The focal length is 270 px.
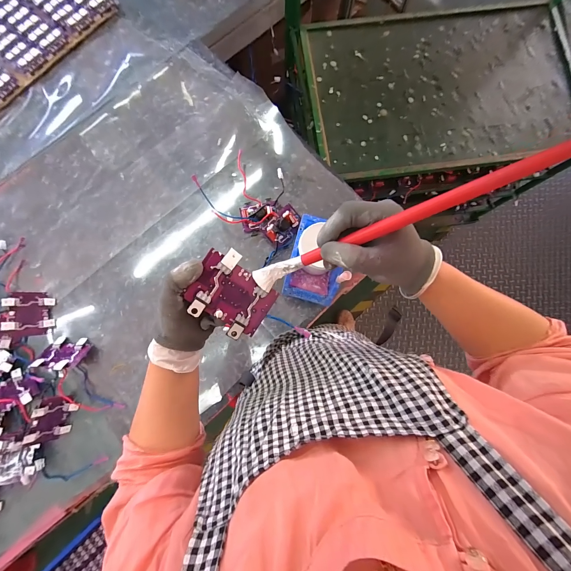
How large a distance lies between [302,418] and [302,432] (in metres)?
0.014

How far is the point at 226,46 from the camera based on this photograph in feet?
2.624

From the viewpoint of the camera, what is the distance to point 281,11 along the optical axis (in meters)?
0.840

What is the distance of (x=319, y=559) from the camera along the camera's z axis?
0.156 metres

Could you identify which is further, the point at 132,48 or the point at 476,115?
the point at 476,115

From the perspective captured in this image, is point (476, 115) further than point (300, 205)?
Yes

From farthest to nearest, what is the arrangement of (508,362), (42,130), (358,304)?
(358,304) → (42,130) → (508,362)

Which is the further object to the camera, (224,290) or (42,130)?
(42,130)

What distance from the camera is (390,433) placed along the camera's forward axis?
0.666 ft

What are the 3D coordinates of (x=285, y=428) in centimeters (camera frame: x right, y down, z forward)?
(0.0, 12.9, 24.2)

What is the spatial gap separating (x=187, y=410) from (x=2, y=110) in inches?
37.10

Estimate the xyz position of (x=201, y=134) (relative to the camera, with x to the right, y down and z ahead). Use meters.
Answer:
(-0.217, -0.394, 0.697)

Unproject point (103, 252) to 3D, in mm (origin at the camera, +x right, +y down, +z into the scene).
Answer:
(-440, -81, 647)

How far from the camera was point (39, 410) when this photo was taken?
54.8 centimetres

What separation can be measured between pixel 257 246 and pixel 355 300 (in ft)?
2.884

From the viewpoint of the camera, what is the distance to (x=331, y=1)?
52.55 inches

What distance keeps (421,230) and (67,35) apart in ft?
5.160

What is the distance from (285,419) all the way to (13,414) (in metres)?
0.729

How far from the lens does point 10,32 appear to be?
2.335 feet

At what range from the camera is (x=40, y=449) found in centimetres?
58.9

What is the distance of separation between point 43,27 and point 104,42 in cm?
14.6

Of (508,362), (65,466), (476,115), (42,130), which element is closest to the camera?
(508,362)

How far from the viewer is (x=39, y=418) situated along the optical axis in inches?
21.65
